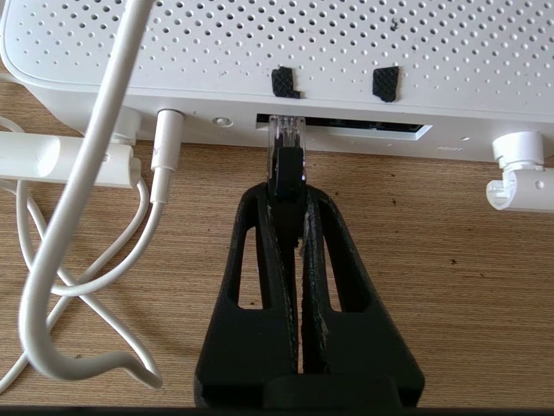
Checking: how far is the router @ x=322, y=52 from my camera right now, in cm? It's roughly 12 cm from the lens.
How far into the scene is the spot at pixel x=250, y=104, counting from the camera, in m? 0.11 m from the camera.
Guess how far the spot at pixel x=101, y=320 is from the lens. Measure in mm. I'd estimate 125 mm.
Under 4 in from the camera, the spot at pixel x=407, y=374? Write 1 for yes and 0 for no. 1
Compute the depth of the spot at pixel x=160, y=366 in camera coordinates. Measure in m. About 0.12 m from the camera.
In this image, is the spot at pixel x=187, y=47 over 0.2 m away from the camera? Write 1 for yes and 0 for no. 0
